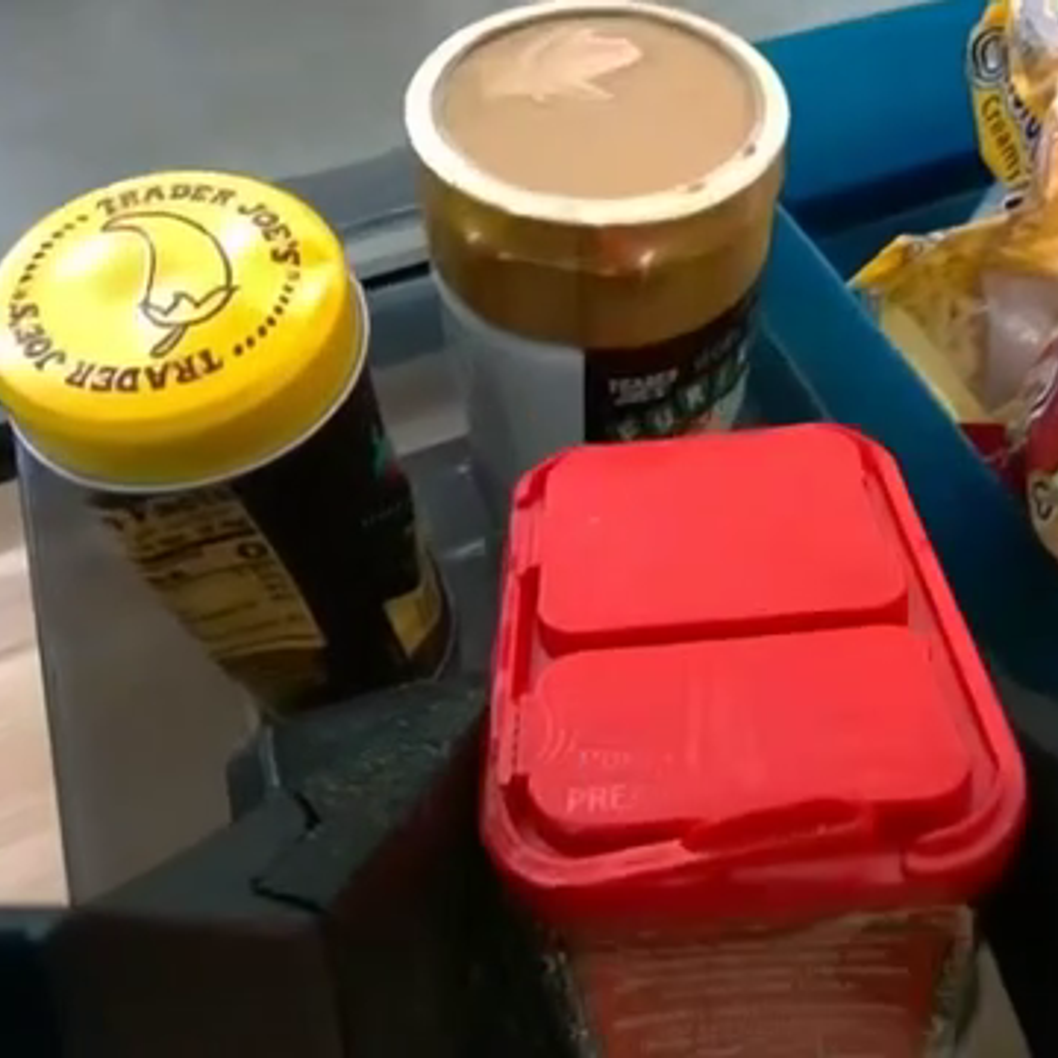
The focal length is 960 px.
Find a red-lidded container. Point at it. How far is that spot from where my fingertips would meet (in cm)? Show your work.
Where the fingertips would meet: at (723, 706), depth ≈ 11.0 cm
Red-lidded container: at (745, 662), depth ≈ 8.6 cm
Ahead = object depth - fingertip depth = 8.6 - 11.0 = -2.4 cm
Right of the fingertips ≈ 0.0 cm
Down from the fingertips ≈ -0.8 cm
Total distance = √(ahead² + right² + down²) = √((-2.4)² + 0.0² + (-0.8)²) = 2.5 cm
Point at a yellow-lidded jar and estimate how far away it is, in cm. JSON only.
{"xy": [171, 280], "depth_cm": 12.5}
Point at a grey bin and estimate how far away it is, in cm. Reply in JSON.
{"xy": [130, 706], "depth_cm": 21.0}
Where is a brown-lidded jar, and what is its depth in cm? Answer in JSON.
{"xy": [601, 121], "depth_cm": 14.1}
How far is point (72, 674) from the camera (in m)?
0.215
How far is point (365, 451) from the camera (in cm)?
14.5
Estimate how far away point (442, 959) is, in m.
0.080
